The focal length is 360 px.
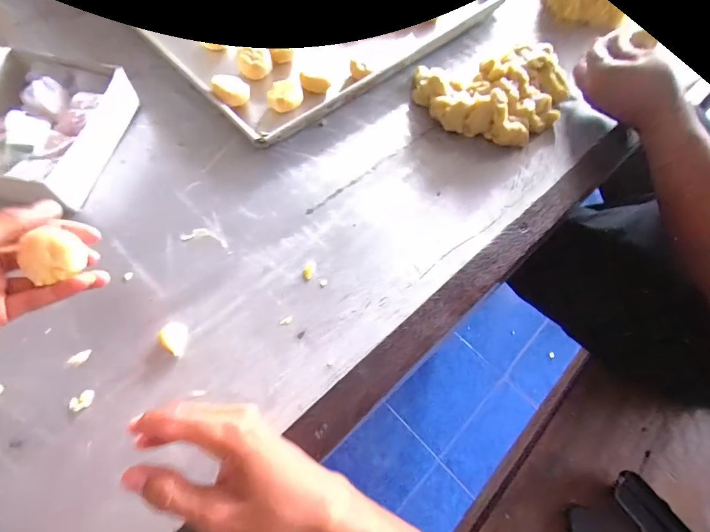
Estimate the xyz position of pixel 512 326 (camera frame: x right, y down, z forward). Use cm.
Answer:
(47.0, 18.0, 107.1)

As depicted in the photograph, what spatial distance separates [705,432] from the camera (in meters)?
0.56

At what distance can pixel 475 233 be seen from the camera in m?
0.39

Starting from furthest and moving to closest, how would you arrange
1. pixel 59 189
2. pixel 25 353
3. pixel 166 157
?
pixel 166 157, pixel 59 189, pixel 25 353

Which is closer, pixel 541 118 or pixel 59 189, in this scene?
pixel 59 189

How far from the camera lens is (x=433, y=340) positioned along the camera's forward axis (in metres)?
0.34

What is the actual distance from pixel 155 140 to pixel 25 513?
13.95 inches

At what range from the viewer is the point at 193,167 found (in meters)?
0.40

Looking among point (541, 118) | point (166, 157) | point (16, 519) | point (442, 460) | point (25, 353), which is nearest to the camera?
point (16, 519)

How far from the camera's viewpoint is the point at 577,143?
48.7 centimetres

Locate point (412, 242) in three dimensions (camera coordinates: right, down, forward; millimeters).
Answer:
(60, -25, 375)

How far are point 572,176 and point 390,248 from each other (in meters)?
0.24

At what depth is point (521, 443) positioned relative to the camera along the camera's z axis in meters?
0.57

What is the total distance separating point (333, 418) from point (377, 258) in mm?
154

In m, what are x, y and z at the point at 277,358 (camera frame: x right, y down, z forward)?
(-0.068, 0.082, 0.315)

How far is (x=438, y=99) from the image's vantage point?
42.9cm

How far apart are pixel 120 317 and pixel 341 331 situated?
198 millimetres

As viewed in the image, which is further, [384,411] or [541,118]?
[384,411]

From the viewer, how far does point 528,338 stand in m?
1.04

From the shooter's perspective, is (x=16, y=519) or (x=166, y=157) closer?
(x=16, y=519)

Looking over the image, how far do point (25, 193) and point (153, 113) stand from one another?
0.523 feet

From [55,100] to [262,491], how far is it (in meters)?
0.43

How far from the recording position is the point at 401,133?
0.44 m
